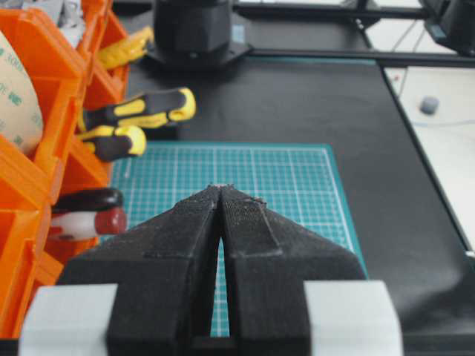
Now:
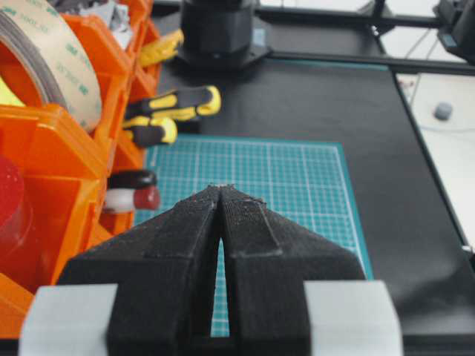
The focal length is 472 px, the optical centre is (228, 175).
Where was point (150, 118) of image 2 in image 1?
[115, 127]
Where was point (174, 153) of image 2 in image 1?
[150, 163]
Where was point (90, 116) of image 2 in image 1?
[27, 130]
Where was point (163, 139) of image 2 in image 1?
[130, 151]
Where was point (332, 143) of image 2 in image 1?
[320, 145]
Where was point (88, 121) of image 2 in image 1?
[25, 137]
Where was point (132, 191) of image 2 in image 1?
[93, 215]
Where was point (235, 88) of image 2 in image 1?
[214, 89]
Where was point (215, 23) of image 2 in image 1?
[190, 20]
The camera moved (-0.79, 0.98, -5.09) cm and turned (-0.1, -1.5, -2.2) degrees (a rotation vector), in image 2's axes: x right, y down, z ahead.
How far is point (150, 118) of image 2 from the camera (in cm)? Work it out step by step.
Same point in image 1: (115, 127)
Lens distortion: small
Without the rotation = (115, 127) rotated by (0.1, 1.5, 2.2) degrees = (130, 122)
Shift in x = 130 - 150 = -20 px
Pixels from centre = 130 - 228 = -98 px
Depth = (focal length * move right - pixels from centre * move ahead) / shift = (472 * (-0.79) - (-98) * (-5.09)) / (-20) = (-372.88 - 498.82) / (-20) = -871.7 / (-20) = 43.6 cm
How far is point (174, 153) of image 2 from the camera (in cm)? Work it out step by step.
Same point in image 1: (150, 163)
Lens distortion: small
Without the rotation = (150, 163) rotated by (0.1, 1.5, 2.2) degrees = (163, 159)
Shift in x = 163 - 174 = -11 px
Pixels from centre = 163 - 228 = -65 px
Depth = (focal length * move right - pixels from centre * move ahead) / shift = (472 * (-0.79) - (-65) * (-5.09)) / (-11) = (-372.88 - 330.85) / (-11) = -703.73 / (-11) = 64.0 cm
